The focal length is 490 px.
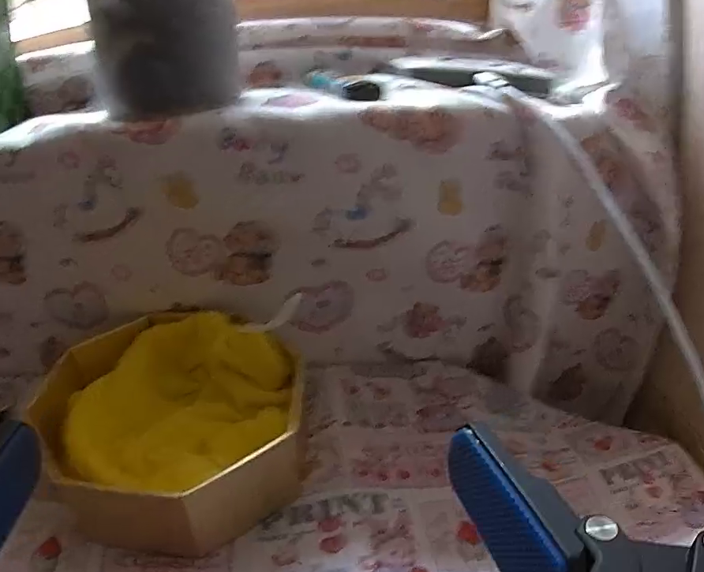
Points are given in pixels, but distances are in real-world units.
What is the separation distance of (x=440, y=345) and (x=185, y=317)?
14.7 cm

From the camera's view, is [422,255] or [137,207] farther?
[422,255]

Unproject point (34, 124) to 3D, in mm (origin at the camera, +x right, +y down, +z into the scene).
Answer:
(-178, -96, 223)

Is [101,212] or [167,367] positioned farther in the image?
[167,367]

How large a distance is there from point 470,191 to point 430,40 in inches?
5.47

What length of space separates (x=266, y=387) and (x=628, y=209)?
0.772 feet

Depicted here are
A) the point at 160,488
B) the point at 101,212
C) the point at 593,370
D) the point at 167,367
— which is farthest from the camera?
the point at 593,370

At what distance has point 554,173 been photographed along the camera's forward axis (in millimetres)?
228

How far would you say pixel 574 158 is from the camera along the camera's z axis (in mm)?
192

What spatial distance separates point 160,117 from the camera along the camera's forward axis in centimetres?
20.7

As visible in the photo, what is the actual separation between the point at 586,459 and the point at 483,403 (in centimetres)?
6.9

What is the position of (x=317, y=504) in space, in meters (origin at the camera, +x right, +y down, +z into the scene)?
(-0.011, 0.089, 0.184)

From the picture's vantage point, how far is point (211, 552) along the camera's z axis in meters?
0.16

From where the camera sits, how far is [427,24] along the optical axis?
1.001ft

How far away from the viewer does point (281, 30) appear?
28.6cm

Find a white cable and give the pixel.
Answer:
(693, 363)

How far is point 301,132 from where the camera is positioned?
0.21 metres

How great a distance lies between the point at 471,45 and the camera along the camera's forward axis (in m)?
0.31
